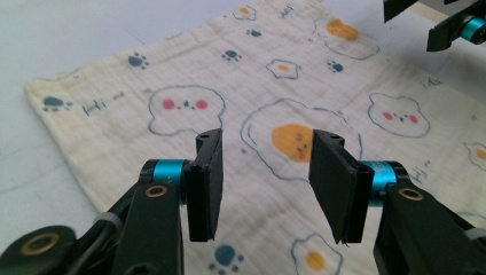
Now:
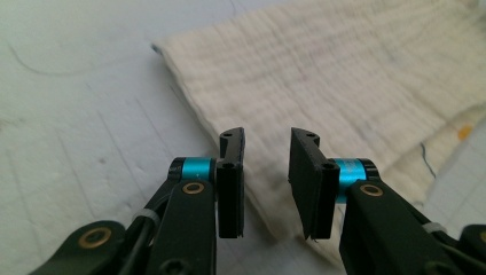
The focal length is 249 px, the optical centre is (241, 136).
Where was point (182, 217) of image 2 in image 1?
on the gripper
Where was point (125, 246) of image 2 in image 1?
on the gripper
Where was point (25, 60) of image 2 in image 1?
out of view
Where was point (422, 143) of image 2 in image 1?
hidden
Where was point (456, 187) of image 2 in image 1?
hidden
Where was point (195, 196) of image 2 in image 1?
on the gripper
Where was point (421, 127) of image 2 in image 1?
hidden
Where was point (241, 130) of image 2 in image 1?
on the gripper
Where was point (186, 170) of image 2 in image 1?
on the gripper
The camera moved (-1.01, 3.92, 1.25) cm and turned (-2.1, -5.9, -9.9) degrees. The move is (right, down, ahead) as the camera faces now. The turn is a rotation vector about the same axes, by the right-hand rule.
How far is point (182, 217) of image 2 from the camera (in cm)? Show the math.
Match in image 1: it moves with the camera, so can't triangulate
Depth by eye ≈ 5.8 cm
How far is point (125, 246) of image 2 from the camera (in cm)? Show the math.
Match in image 1: it moves with the camera, so can't triangulate
Depth by eye ≈ 5.5 cm
